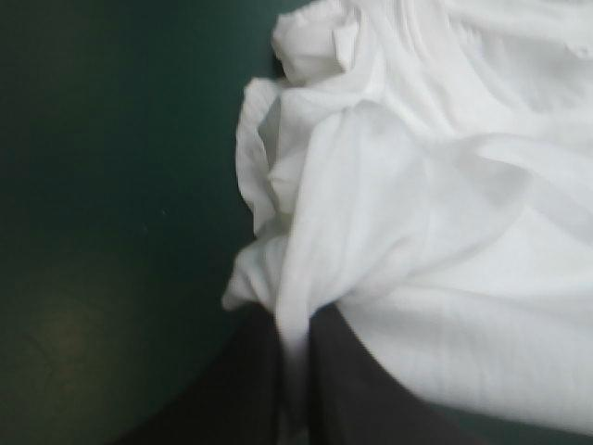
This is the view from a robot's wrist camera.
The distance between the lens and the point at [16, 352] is 25.2 centimeters.
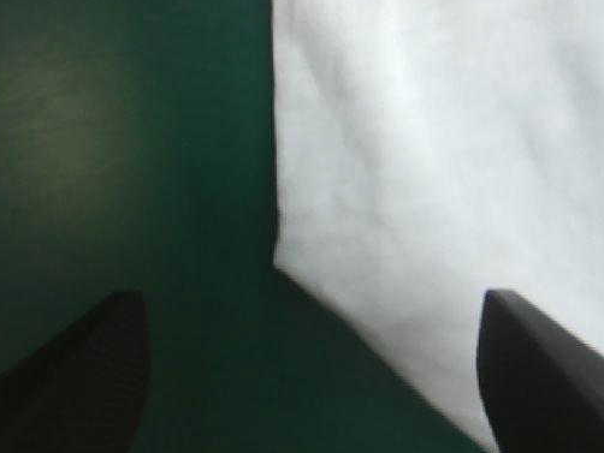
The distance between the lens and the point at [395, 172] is 14.4 centimeters.
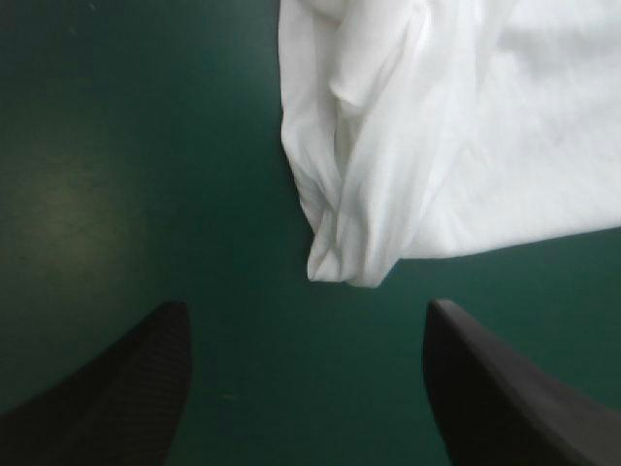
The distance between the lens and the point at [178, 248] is 21.6 centimeters.
